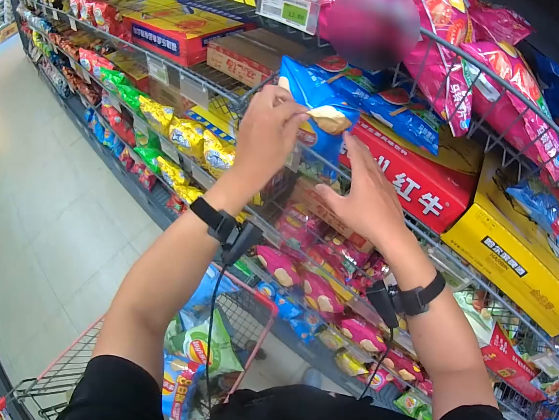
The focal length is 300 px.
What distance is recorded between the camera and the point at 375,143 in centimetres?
52.3

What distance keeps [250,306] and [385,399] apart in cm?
73.3

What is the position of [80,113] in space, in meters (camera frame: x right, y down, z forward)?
(-1.460, -0.711, 1.746)

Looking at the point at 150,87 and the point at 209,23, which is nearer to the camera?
the point at 209,23

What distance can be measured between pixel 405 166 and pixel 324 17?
0.300 metres

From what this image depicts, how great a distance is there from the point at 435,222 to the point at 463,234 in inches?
2.43

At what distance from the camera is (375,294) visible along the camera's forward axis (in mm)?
385

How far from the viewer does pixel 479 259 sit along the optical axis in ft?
1.574

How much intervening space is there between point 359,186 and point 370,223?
2.02 inches

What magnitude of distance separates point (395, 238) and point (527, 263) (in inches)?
12.23

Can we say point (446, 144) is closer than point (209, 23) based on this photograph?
Yes

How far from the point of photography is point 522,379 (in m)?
0.544

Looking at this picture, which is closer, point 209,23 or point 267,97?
point 267,97

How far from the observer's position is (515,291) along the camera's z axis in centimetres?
43.6

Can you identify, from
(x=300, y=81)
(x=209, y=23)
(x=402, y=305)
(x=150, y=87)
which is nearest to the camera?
(x=402, y=305)

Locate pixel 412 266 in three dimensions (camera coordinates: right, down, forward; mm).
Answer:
(169, 71, 350)

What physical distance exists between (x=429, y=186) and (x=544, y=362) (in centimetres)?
41.7

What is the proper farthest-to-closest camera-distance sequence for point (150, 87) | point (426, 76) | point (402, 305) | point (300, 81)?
point (150, 87), point (300, 81), point (402, 305), point (426, 76)

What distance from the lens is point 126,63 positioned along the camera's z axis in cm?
108.4

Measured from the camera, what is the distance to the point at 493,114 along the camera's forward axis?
0.305 metres

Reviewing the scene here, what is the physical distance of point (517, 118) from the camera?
278mm

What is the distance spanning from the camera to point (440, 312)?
1.079 feet

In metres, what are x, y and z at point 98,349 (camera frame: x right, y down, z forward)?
(-0.190, 0.141, 0.243)
